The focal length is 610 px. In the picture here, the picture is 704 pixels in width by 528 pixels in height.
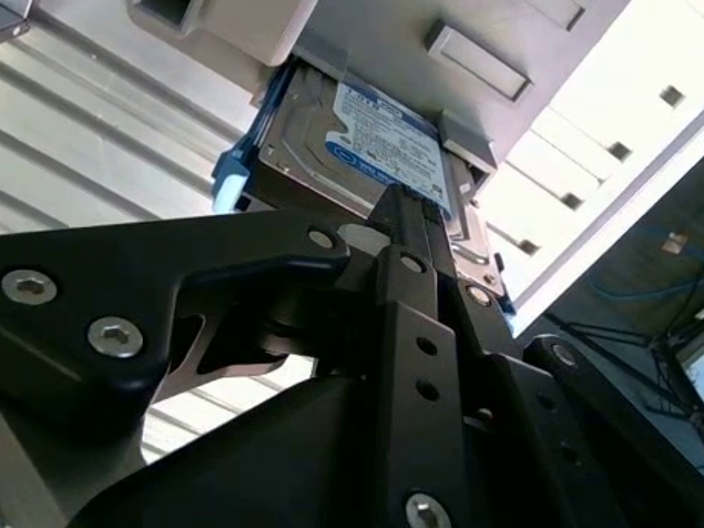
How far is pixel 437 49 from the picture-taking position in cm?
30.8

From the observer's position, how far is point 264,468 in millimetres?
71

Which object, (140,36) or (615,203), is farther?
(615,203)

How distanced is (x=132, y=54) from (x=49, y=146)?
8.1 centimetres

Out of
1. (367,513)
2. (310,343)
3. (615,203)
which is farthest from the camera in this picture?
(615,203)

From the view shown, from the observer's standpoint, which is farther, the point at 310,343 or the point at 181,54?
the point at 181,54

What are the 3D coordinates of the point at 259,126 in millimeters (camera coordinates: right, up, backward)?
(-34, 50, -222)

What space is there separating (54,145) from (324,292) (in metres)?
0.313

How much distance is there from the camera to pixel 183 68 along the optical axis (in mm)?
334

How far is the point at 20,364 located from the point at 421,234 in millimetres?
91

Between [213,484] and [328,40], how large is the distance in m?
0.287

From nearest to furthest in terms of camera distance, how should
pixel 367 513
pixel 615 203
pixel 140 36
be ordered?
pixel 367 513 → pixel 140 36 → pixel 615 203

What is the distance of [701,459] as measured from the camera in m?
1.669

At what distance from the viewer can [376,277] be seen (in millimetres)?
115

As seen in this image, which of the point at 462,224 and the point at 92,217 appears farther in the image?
the point at 92,217

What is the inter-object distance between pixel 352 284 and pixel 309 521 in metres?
0.054

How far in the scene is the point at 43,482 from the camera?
67 millimetres

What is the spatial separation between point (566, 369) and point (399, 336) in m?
0.038

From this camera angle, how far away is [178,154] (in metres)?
0.363

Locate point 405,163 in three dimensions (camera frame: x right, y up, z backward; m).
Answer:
(0.023, 0.043, -0.261)

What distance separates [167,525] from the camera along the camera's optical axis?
60mm

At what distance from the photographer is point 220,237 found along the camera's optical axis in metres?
0.103

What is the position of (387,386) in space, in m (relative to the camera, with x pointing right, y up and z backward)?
(0.005, -0.016, -0.081)
